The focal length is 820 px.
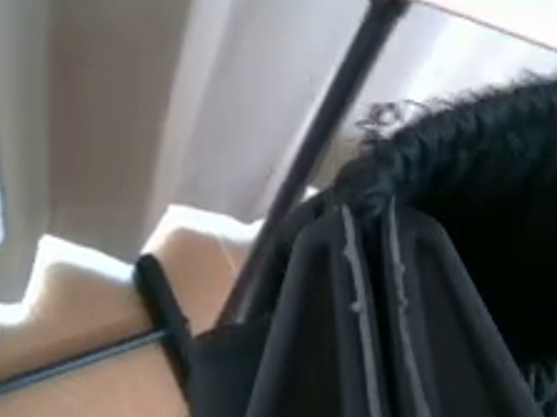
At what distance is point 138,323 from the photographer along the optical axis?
1.198m

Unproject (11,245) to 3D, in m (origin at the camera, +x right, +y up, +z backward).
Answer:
(-0.333, -0.048, -1.029)

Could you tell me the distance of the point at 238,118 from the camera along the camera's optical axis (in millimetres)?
1075

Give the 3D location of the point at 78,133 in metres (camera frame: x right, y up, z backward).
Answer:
(-0.228, 0.085, -0.954)

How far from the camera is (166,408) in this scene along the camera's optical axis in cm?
113.7

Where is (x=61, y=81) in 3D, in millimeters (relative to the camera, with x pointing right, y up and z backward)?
(-227, 133, -875)

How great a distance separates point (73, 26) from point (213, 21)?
0.468ft

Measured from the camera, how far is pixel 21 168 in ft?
3.067

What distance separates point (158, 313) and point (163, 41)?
508 mm

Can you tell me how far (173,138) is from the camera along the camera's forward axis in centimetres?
98.3

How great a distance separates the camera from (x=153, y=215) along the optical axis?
111.4 cm

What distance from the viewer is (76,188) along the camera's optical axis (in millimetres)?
1055

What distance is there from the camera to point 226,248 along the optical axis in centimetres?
131.8

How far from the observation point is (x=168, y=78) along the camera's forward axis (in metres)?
0.845
